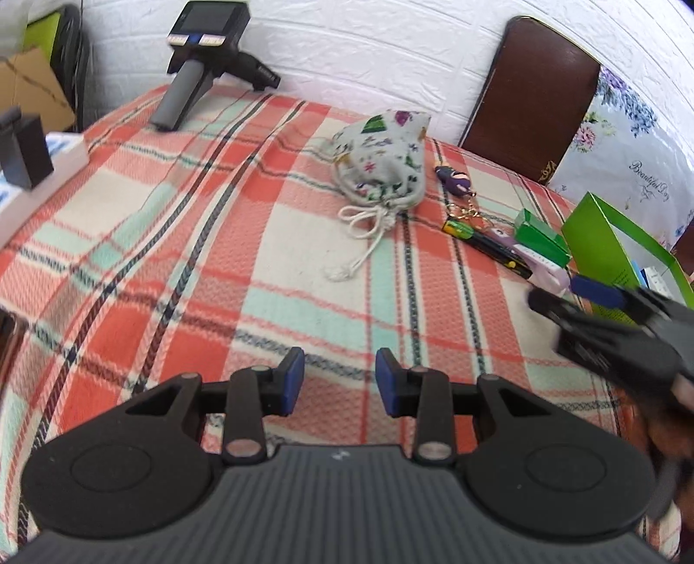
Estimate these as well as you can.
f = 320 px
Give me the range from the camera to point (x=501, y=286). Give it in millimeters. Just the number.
251

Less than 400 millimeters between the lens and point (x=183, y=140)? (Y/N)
Y

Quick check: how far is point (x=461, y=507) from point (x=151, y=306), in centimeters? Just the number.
18

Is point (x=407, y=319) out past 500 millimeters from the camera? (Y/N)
N

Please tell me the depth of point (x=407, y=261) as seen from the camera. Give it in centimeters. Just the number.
24

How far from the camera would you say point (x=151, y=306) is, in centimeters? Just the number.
16

